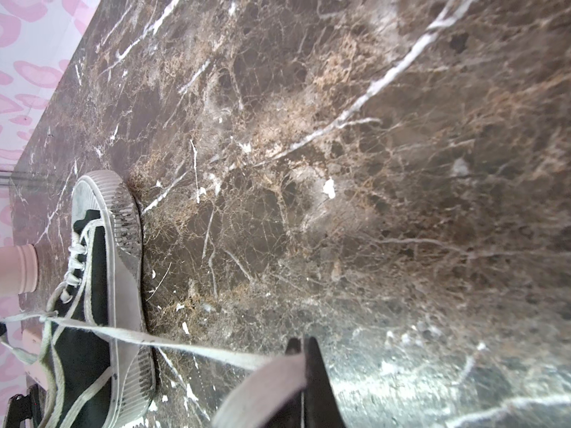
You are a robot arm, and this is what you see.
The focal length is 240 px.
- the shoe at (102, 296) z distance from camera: 24.1 cm
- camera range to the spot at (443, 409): 11.4 cm
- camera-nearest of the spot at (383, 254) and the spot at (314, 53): The spot at (383, 254)
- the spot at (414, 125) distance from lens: 12.1 cm
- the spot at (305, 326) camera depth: 16.0 cm
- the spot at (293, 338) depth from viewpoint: 9.3 cm
